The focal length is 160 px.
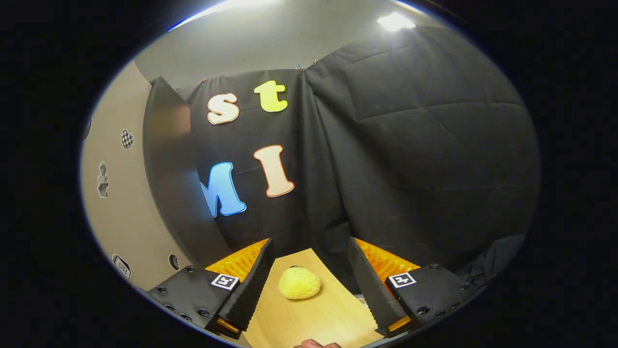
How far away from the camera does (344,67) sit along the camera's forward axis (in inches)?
24.67

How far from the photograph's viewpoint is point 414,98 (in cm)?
42.7

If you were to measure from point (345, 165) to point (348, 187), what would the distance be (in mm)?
119

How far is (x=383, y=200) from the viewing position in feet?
2.046

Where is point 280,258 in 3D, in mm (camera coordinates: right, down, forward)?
(-165, 503, 736)

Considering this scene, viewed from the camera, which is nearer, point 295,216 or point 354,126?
point 354,126

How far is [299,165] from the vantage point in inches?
33.49

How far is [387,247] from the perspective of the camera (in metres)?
0.624

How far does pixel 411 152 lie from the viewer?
495 millimetres

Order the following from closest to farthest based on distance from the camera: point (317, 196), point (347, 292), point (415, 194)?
point (347, 292) → point (415, 194) → point (317, 196)

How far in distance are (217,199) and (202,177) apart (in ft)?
0.500

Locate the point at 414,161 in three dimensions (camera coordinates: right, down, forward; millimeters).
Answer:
(397, -69, 495)

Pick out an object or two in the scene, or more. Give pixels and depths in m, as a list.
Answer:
- wall [411, 159]: 0.502 m

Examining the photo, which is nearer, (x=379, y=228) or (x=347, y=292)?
(x=347, y=292)

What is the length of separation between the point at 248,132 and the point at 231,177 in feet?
0.965

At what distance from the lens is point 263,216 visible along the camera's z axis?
2.544 feet

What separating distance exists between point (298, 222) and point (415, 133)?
2.535 ft

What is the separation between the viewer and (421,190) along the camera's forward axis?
0.496 meters
